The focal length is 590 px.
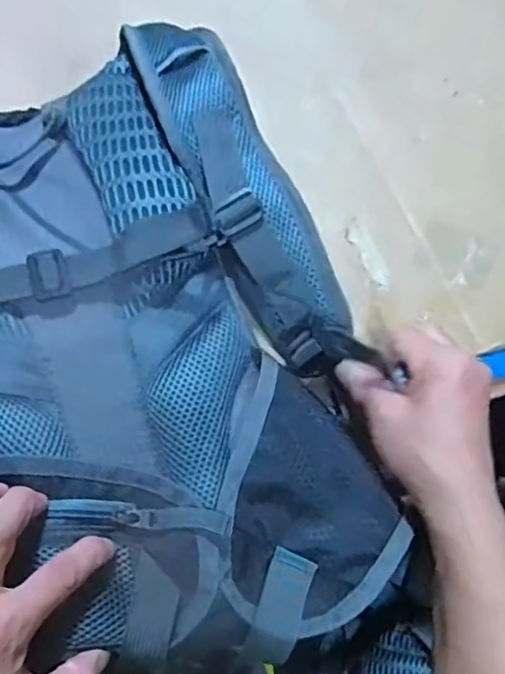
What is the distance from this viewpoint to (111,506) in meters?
0.310

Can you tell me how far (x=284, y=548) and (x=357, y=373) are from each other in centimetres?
11.4

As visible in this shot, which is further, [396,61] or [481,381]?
[396,61]

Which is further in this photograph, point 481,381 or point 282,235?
point 282,235

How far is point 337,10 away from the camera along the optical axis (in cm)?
59.3

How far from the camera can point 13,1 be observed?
1.866 ft

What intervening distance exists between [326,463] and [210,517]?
0.258 feet

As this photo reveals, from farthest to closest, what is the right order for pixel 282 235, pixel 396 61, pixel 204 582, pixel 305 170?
pixel 396 61 > pixel 305 170 > pixel 282 235 > pixel 204 582

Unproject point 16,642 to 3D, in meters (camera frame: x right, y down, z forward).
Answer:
(-0.110, 0.142, 0.246)

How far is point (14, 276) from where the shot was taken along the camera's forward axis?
35.7 centimetres

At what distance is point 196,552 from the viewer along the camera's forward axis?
12.33 inches

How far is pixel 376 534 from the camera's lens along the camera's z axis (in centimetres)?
33.7

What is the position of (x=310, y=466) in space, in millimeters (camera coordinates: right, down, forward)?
(33, 78, 346)

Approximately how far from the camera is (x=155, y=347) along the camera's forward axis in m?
0.364

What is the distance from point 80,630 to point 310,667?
18.09 inches

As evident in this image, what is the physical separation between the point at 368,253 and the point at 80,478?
0.895ft

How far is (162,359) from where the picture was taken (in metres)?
0.362

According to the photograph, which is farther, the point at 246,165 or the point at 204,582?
the point at 246,165

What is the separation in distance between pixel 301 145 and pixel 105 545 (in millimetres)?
343

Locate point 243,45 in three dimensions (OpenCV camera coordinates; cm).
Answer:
(-1.2, -23.4, 55.0)

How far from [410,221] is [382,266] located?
48mm

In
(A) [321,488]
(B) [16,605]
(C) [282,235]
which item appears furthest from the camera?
(C) [282,235]

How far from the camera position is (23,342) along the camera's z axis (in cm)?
35.6
